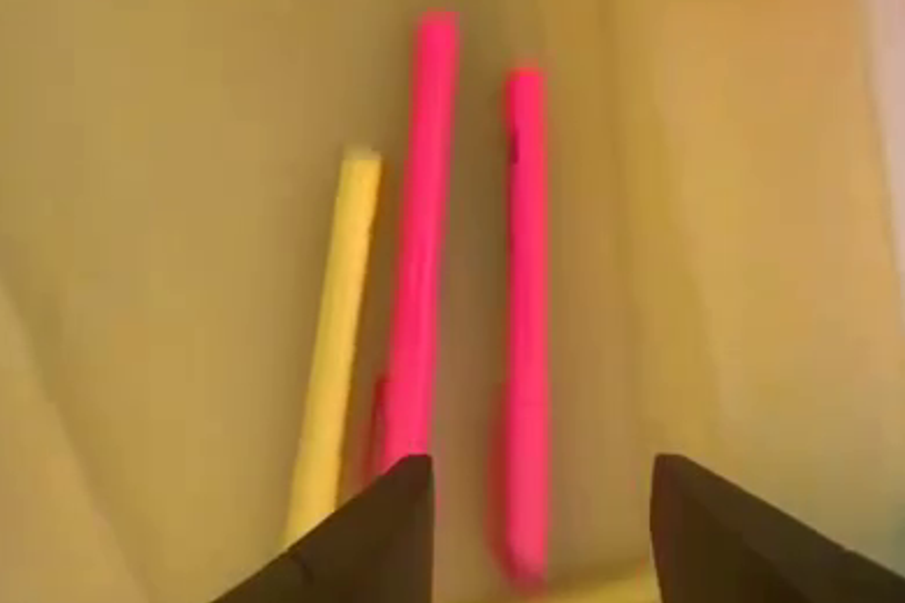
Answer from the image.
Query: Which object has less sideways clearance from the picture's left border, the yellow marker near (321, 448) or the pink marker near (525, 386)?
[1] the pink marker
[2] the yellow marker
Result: [2] the yellow marker
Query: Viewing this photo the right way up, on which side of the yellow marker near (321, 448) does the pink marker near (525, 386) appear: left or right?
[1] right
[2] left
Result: [1] right
